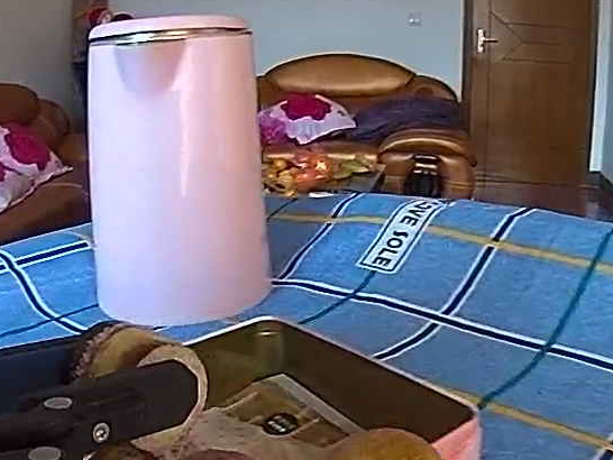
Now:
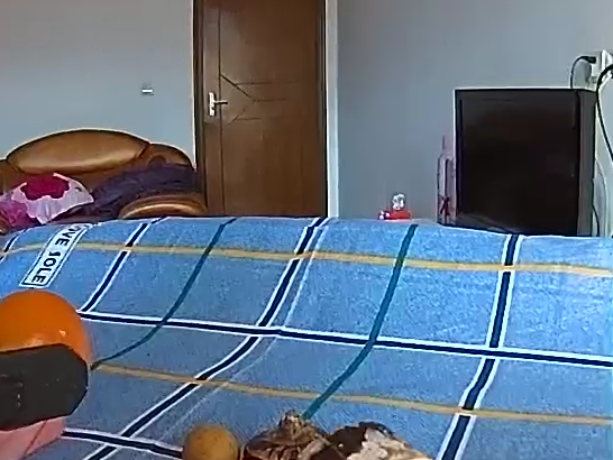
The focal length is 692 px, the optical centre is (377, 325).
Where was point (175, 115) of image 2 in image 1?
[443, 48]
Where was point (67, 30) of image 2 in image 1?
out of view
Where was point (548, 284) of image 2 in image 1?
out of view
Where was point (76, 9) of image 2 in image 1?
out of view
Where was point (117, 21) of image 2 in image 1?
out of view
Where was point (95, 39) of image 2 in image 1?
out of view
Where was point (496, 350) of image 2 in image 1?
out of view
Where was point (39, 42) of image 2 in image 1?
out of view
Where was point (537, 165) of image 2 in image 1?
out of view
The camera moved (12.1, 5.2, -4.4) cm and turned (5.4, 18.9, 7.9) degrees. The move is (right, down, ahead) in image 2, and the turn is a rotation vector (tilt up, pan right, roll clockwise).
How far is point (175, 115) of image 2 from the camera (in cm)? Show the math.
Same point in image 1: (443, 48)
Lens distortion: too large to triangulate
Depth ≈ 417.6 cm
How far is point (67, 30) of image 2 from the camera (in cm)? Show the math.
Same point in image 1: out of view, so can't triangulate
Depth ≈ 376.7 cm
